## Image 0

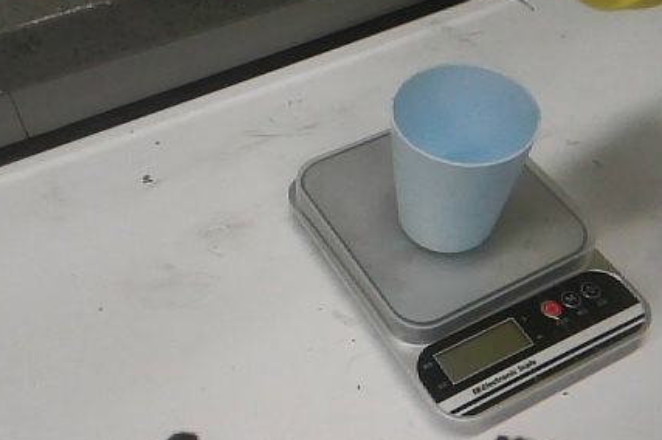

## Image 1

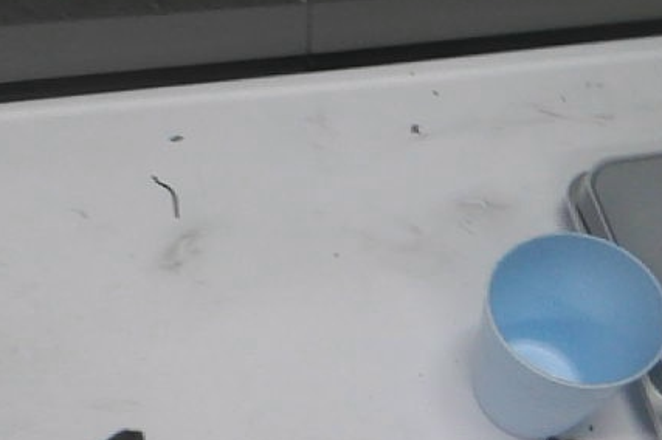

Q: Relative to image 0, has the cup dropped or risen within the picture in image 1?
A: dropped
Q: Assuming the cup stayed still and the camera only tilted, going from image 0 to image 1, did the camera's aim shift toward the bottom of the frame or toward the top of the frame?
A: toward the top of the frame
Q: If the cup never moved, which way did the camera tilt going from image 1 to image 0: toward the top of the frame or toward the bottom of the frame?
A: toward the bottom of the frame
